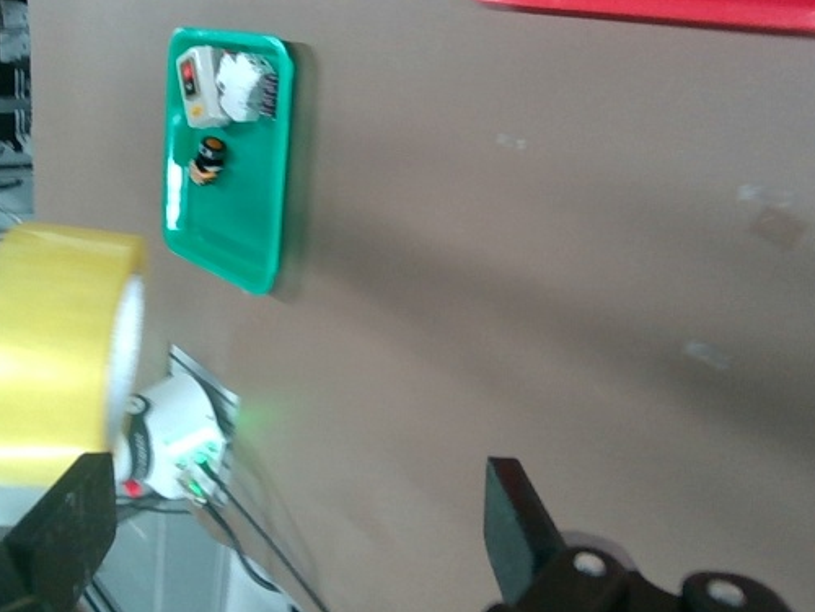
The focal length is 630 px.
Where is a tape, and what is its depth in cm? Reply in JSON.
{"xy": [52, 343], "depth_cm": 22.4}
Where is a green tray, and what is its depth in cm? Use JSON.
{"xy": [222, 226], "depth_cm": 92.4}
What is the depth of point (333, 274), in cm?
78.3
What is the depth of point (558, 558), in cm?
10.7
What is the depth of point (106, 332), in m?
0.229
